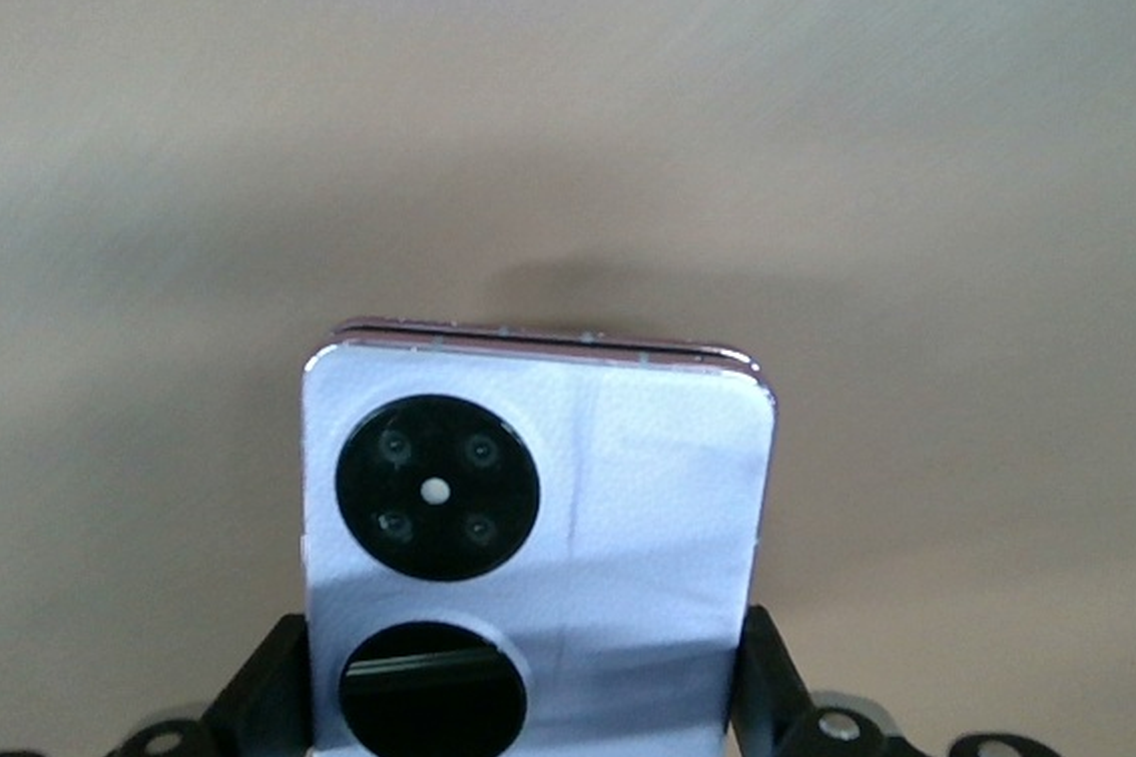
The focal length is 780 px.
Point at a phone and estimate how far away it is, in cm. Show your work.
Position in the image: (533, 503)
Endpoints: (303, 547), (748, 580)
Apparent span = sqrt((748 - 303)^2 + (580 - 547)^2) = 446 px
Real span ≈ 7.2 cm
Distance from the camera = focal length * real span / apparent span = 780 * 7.2 / 446 = 12.6 cm
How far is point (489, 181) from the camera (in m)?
0.159
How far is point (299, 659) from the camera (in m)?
0.137
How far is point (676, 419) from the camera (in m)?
0.116
